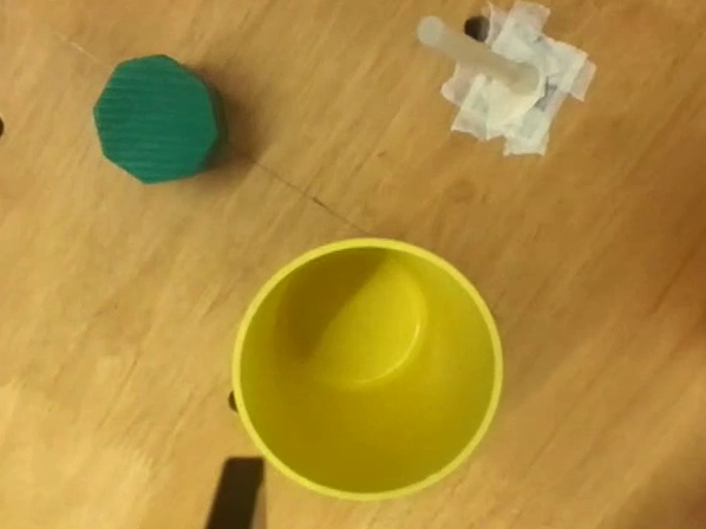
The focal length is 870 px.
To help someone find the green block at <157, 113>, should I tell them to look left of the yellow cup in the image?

yes

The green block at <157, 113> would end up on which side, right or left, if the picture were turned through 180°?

right

